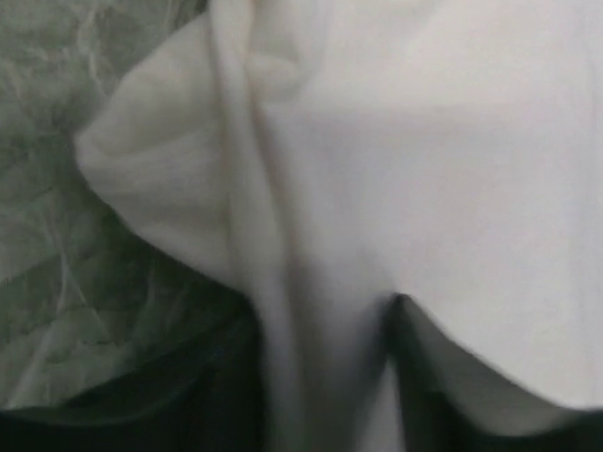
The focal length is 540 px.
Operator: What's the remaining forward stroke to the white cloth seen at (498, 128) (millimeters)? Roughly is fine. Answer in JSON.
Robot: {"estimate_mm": 53}
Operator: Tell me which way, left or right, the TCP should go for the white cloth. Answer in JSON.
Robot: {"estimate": "right"}
